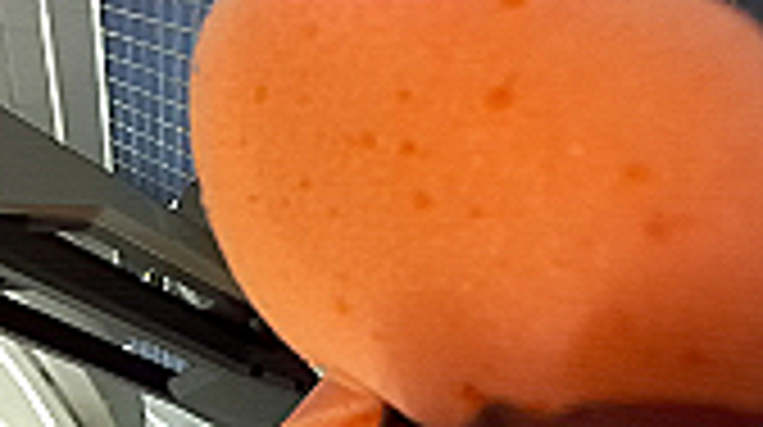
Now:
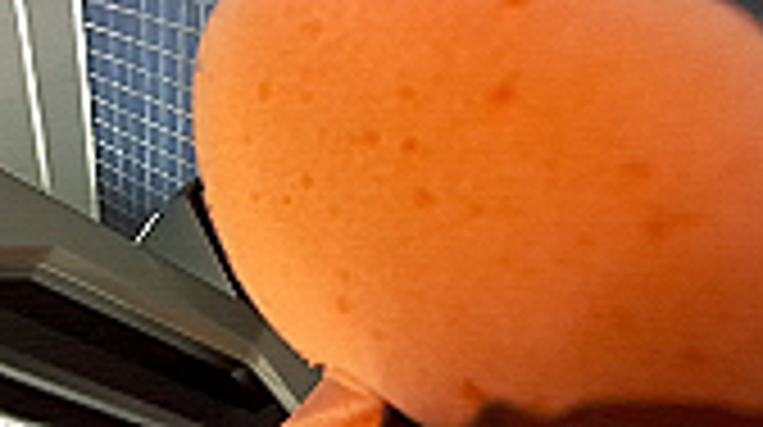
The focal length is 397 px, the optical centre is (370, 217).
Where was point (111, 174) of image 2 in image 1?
[128, 174]
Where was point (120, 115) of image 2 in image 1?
[135, 116]
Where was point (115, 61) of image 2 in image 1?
[132, 65]
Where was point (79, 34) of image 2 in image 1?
[98, 40]
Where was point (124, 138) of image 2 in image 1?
[141, 138]
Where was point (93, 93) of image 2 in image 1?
[111, 96]
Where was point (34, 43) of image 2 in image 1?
[56, 50]
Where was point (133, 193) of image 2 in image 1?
[149, 190]
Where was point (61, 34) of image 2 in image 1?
[81, 41]
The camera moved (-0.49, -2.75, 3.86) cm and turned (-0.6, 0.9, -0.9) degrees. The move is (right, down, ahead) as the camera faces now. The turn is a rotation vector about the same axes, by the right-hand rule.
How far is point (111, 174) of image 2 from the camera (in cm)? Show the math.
In image 1: (128, 174)
Lens distortion: small
With the camera's turn undone = (128, 174) rotated by (0.6, -0.9, 0.9) degrees = (120, 165)
Shift in x = 120 - 111 = 9 px, too small to triangulate
Estimated depth ≈ 94.5 cm
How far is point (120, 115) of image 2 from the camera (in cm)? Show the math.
In image 1: (135, 116)
Lens distortion: small
With the camera's turn undone = (135, 116) rotated by (0.6, -0.9, 0.9) degrees = (128, 107)
Shift in x = 128 - 120 = 8 px, too small to triangulate
Estimated depth ≈ 85.8 cm
